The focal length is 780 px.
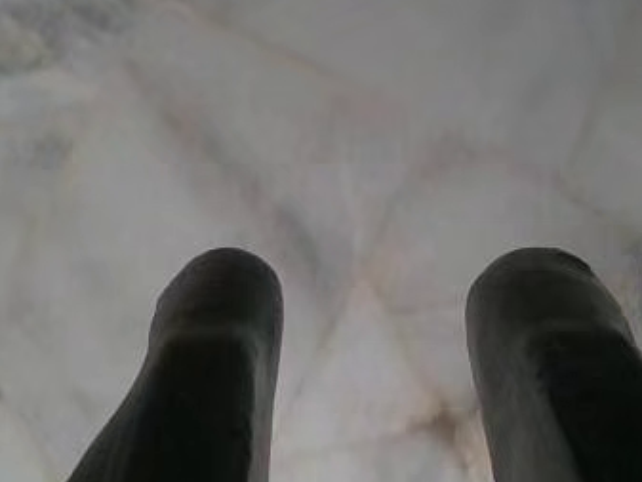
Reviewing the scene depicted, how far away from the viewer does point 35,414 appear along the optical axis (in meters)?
0.73

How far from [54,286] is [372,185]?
308 mm

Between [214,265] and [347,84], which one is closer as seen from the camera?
[214,265]

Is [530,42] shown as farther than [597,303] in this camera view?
Yes

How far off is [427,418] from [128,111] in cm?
36.1

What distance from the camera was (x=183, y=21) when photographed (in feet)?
2.16

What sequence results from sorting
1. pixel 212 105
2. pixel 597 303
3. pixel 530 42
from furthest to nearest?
pixel 212 105
pixel 530 42
pixel 597 303

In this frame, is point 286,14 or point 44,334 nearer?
point 286,14

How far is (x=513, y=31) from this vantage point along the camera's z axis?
1.949ft

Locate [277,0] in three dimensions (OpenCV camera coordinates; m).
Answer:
(-0.036, -0.194, 0.636)

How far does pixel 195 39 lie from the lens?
65.7 centimetres

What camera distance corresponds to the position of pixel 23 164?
2.339 feet

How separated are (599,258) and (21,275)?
19.80 inches

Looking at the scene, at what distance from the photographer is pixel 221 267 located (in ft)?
0.32

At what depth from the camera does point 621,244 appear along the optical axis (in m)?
0.58

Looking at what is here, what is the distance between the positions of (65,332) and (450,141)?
38.3 centimetres

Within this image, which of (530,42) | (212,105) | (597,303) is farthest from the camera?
(212,105)

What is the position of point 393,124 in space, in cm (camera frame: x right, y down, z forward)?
(5.7, -9.2, 62.0)

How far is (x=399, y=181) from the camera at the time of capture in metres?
0.62

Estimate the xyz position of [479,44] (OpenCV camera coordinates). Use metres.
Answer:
(0.120, -0.150, 0.601)

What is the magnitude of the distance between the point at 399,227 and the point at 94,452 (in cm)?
55.5

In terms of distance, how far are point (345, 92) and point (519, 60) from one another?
13.5 cm

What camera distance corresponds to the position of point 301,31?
633 millimetres
